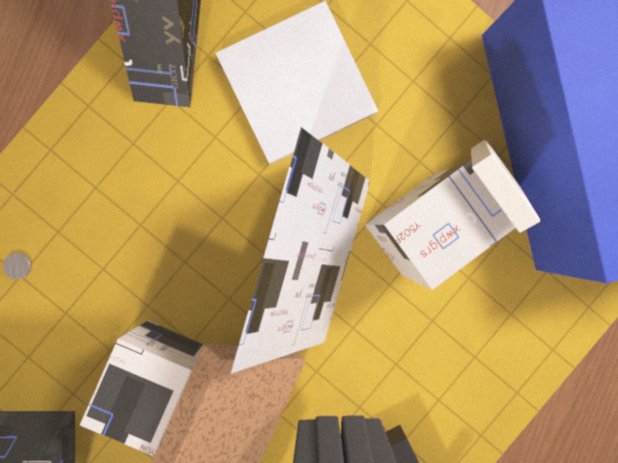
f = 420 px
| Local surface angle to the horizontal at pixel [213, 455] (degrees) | 51 |
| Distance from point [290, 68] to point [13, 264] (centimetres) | 23.8 |
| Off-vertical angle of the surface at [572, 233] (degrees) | 0 |
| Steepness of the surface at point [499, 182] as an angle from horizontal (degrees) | 27 |
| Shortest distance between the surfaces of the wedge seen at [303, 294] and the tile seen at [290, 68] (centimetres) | 0.6 |
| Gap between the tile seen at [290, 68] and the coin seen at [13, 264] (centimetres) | 18.2 |
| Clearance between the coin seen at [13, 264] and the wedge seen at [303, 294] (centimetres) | 16.1 |
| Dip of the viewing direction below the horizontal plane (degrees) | 88 |
